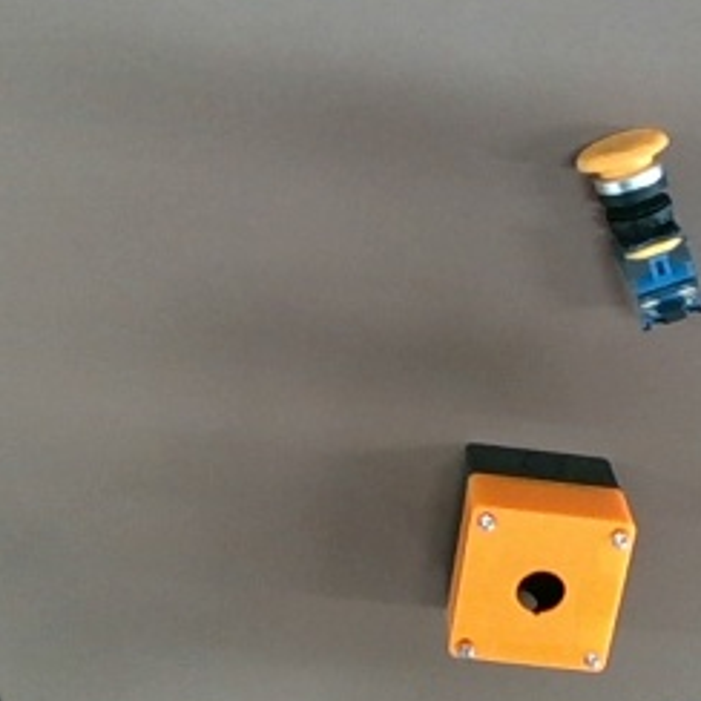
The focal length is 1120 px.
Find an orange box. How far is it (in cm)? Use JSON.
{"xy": [544, 524], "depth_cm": 48.1}
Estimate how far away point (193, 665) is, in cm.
57.7
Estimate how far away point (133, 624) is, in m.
0.568
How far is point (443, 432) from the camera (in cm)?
53.2
